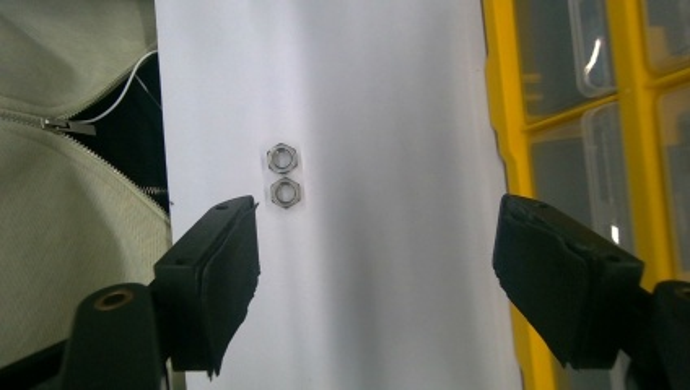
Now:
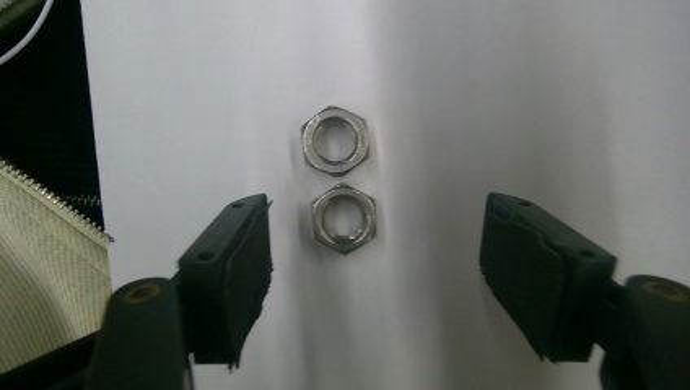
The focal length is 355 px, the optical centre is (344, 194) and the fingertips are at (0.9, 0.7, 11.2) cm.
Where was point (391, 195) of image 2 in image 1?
[308, 183]
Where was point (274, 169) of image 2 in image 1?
[253, 170]
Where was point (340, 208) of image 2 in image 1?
[283, 187]
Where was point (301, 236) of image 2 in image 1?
[266, 202]
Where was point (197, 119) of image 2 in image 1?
[217, 146]
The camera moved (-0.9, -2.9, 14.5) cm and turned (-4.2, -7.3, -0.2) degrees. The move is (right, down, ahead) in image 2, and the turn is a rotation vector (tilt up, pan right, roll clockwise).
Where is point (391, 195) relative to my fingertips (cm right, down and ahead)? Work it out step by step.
Match in image 1: (308, 183)
Lens distortion: small
Corrected for the turn = (308, 183) rotated by (4.2, 7.3, 0.2) degrees = (353, 157)
Disparity in x = 353 − 391 = -38 px
Pixels from centre = 353 − 344 = 9 px
Depth = (focal length × move right − pixels from centre × move ahead) ÷ disparity = (355 × (-0.9) − 9 × 14.5) ÷ (-38) = (-319.5 − 130.5) ÷ (-38) = -450 ÷ (-38) = 11.8 cm
Right of the camera = (x − centre x) × depth ÷ focal length = (391 − 344) × 11.8 ÷ 355 = 1.6 cm
Down from the camera = (y − centre y) × depth ÷ focal length = (195 − 194) × 11.8 ÷ 355 = 0.0 cm
Offset = (right, down, depth) − fingertips = (1.6, 0.0, 11.8) − (0.9, 0.7, 11.2) = (0.7, -0.7, 0.6) cm
Between the fingers? maybe
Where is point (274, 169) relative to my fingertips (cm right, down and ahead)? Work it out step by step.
Match in image 1: (253, 170)
Lens distortion: small
Corrected for the turn = (253, 170) rotated by (4.2, 7.3, 0.2) degrees = (300, 144)
Disparity in x = 300 − 274 = 26 px
Pixels from centre = 300 − 344 = -44 px
Depth = (focal length × move right − pixels from centre × move ahead) ÷ disparity = (355 × (-0.9) − (-44) × 14.5) ÷ 26 = (-319.5 − (-638)) ÷ 26 = 318.5 ÷ 26 = 12.2 cm
Right of the camera = (x − centre x) × depth ÷ focal length = (274 − 344) × 12.2 ÷ 355 = -2.4 cm
Down from the camera = (y − centre y) × depth ÷ focal length = (169 − 194) × 12.2 ÷ 355 = -0.9 cm
Offset = (right, down, depth) − fingertips = (-2.4, -0.9, 12.2) − (0.9, 0.7, 11.2) = (-3.3, -1.6, 1.0) cm
Between the fingers? maybe
